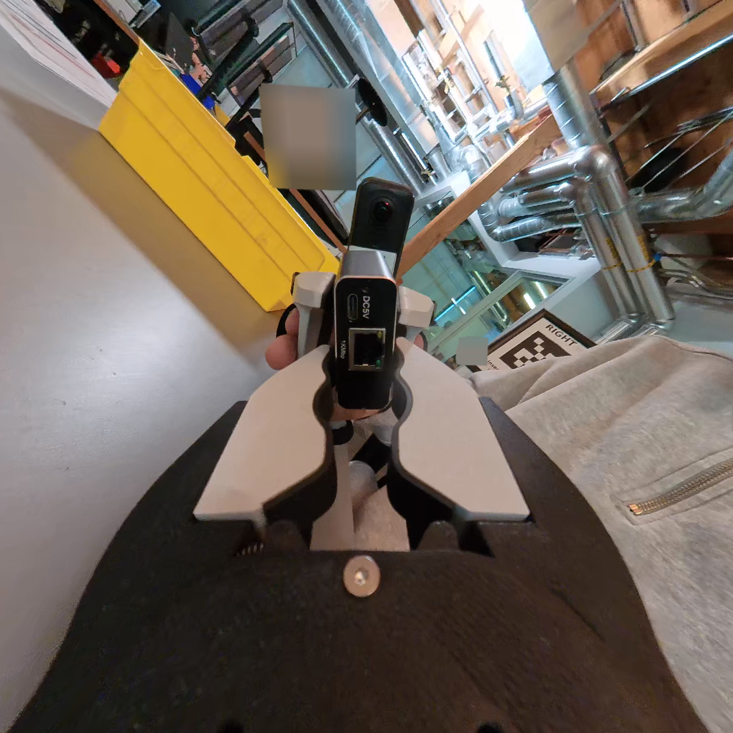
Q: From where this photo was taken, how far away is the spot at (357, 8)?
[A] 12.9 ft
[B] 8.4 ft
A: A
Q: Find the depth of the spot at (650, 44).
[A] 3.4 ft
[B] 1.6 ft
[C] 7.2 ft
[D] 15.6 ft
A: C
Q: Give me the range from the camera to the spot at (501, 256).
[A] 14.0 ft
[B] 9.8 ft
A: A
Q: Is the distance from the camera to the spot at (556, 378) smaller than the distance from the camera to the spot at (454, 19)?
[A] Yes
[B] No
A: A
Q: Nearer to camera: the spot at (704, 534), or the spot at (702, 333)?
[A] the spot at (704, 534)
[B] the spot at (702, 333)
A: A
Q: How far is the spot at (357, 8) away from the spot at (501, 256)?
[A] 5.9 ft
[B] 12.0 ft
A: B
